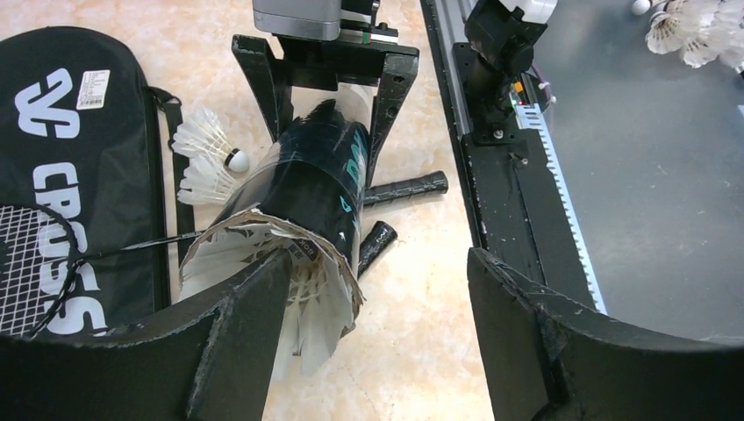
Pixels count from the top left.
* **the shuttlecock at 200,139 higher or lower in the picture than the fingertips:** Higher
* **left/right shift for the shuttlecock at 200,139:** Left: 8.4 inches
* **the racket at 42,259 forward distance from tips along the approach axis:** 5.2 inches
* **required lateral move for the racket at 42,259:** Left
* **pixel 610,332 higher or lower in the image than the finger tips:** Lower
